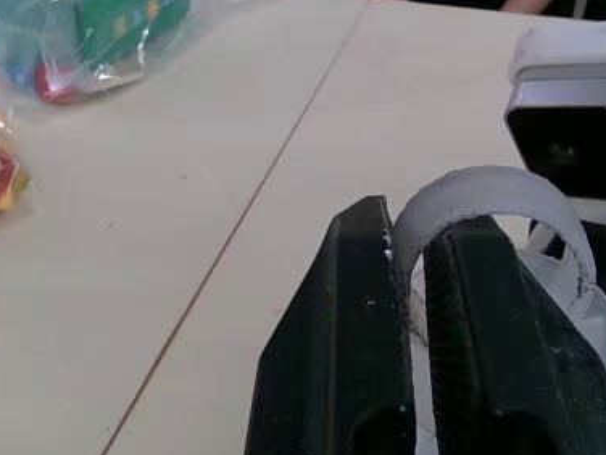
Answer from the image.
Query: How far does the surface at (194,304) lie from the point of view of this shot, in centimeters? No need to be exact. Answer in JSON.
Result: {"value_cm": 37}
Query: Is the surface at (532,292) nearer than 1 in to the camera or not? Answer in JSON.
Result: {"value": false}
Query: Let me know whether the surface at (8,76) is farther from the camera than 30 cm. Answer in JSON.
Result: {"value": true}
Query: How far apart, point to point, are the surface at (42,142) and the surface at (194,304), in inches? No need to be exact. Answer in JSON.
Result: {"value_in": 8}
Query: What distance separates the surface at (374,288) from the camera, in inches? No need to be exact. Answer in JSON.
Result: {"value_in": 3}
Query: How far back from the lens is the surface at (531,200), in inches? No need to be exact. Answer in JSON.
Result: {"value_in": 3}
